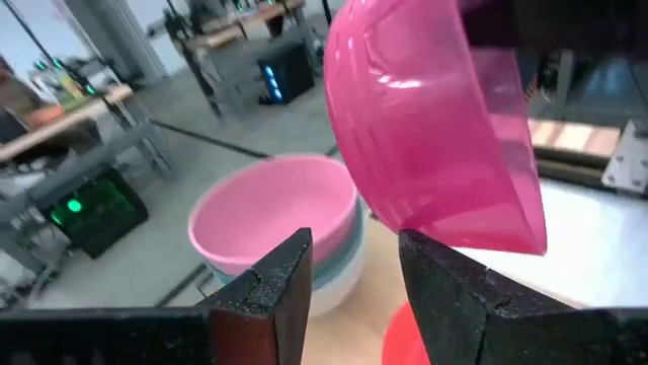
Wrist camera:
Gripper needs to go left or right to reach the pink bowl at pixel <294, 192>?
left

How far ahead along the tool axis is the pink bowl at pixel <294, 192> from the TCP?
242 millimetres

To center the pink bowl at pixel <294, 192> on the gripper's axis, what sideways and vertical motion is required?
48 millimetres left / 75 millimetres down

